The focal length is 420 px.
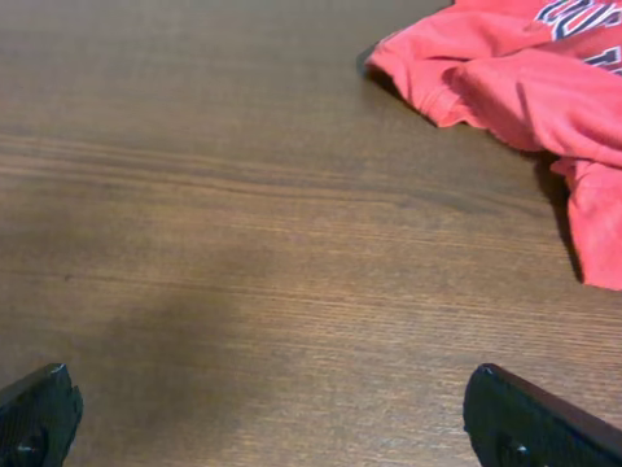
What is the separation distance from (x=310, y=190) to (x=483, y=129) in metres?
0.16

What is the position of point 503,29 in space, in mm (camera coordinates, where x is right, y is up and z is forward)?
(155, 166, 355)

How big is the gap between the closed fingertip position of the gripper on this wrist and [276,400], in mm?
127

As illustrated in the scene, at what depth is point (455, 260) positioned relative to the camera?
0.893 ft

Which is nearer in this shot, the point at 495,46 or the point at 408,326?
the point at 408,326

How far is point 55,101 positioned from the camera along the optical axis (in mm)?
305

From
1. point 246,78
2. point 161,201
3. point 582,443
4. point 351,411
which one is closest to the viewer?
point 582,443

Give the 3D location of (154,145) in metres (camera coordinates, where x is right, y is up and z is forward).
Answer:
(-0.112, 0.063, 0.292)

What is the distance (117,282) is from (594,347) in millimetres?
273

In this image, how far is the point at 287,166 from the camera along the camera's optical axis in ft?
0.97

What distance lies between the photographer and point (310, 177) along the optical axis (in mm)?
294

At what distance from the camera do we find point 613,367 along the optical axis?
0.810 feet

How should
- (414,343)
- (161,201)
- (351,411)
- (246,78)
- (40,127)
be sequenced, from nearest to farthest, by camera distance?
(351,411), (414,343), (161,201), (40,127), (246,78)

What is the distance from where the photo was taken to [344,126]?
0.33m

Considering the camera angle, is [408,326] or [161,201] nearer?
[408,326]

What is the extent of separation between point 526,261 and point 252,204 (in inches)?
7.03

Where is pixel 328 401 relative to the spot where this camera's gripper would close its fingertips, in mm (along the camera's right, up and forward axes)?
(18, -50, 120)

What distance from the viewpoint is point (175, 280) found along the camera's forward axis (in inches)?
9.36

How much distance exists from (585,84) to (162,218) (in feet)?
1.06

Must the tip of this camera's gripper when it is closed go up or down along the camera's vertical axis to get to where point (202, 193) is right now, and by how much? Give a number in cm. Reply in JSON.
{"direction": "up", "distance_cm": 6.1}

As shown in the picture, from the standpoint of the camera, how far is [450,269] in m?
0.27

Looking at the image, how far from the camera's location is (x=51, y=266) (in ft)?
0.76

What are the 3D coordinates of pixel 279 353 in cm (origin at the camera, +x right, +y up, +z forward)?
(-1.7, -6.4, 22.4)

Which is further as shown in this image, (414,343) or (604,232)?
(604,232)

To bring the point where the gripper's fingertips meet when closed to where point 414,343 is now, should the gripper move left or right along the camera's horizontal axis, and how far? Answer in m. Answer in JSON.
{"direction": "right", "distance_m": 0.066}

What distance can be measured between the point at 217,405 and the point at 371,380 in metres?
0.08

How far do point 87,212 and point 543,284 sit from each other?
0.944 feet
